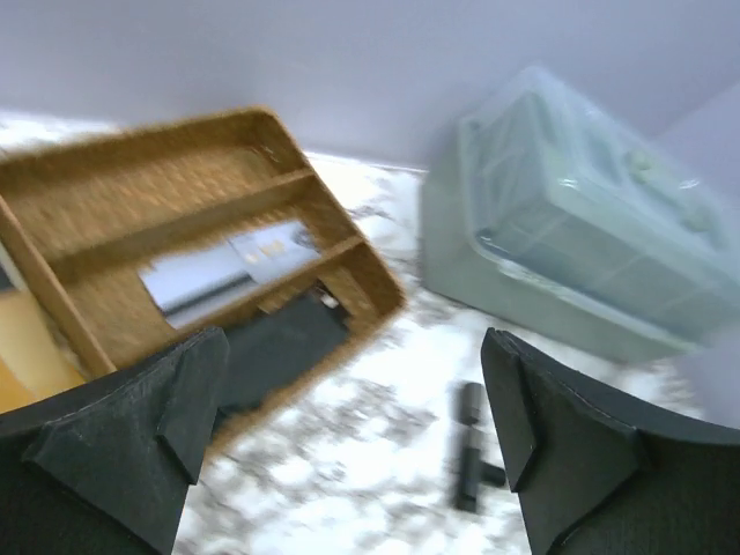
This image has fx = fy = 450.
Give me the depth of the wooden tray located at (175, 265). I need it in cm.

39.4 centimeters.

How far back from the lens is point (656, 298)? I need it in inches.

20.3 inches.

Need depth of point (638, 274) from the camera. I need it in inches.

19.0 inches.

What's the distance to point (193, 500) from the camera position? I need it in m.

0.325 meters.

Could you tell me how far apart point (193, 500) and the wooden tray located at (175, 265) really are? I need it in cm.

19.1 centimeters.

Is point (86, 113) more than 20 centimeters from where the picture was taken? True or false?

True.

